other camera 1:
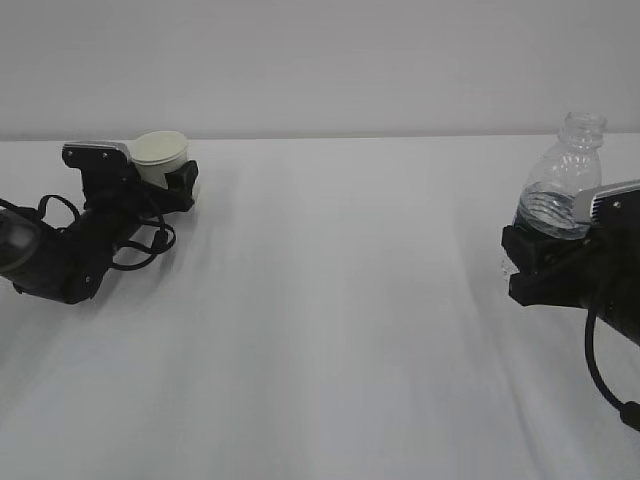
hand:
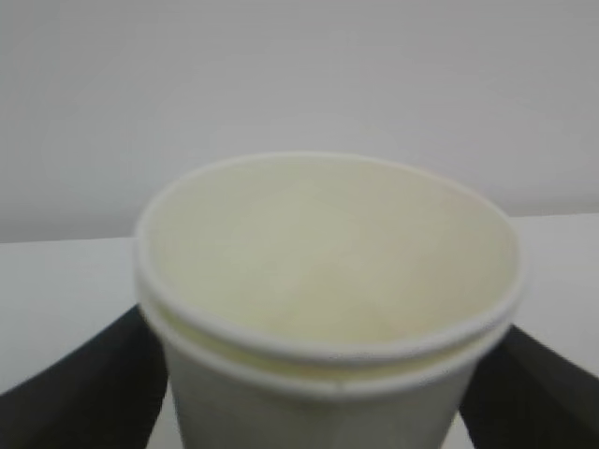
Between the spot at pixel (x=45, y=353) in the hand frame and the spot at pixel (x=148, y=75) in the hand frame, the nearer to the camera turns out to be the spot at pixel (x=45, y=353) in the hand frame.
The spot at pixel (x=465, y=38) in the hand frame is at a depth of 254 mm.
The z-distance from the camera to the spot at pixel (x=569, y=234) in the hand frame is 291 mm.
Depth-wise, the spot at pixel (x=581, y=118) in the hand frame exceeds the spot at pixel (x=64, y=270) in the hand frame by 81 mm.
